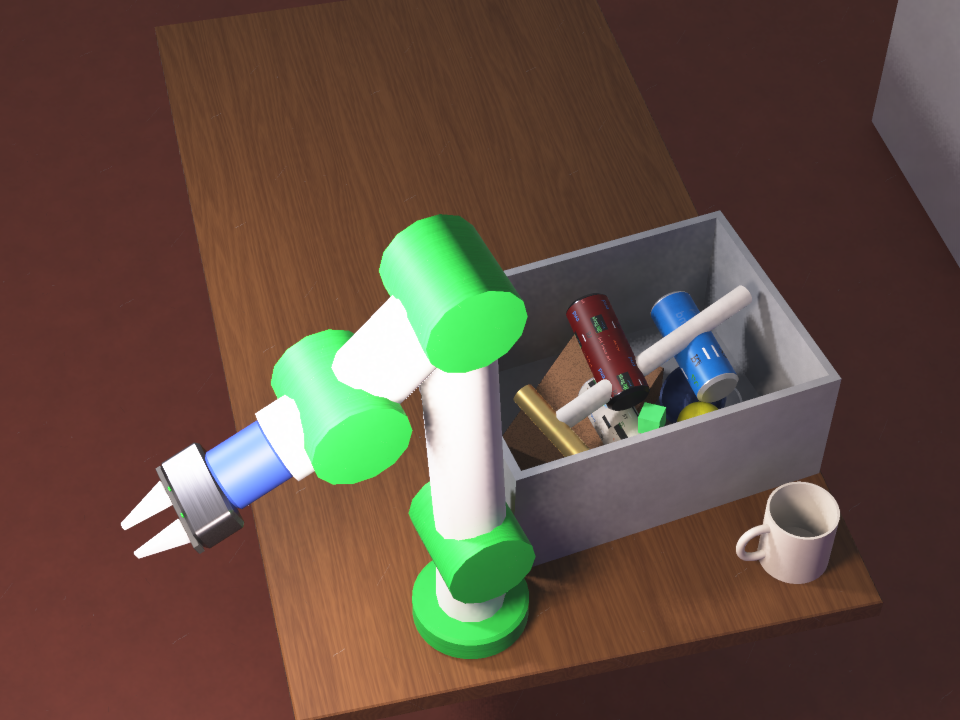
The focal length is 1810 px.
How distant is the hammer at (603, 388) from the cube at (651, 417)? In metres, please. 0.06 m
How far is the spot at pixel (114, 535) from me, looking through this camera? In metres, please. 3.01 m
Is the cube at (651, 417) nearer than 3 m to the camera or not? yes
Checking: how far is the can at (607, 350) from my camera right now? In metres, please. 2.08 m
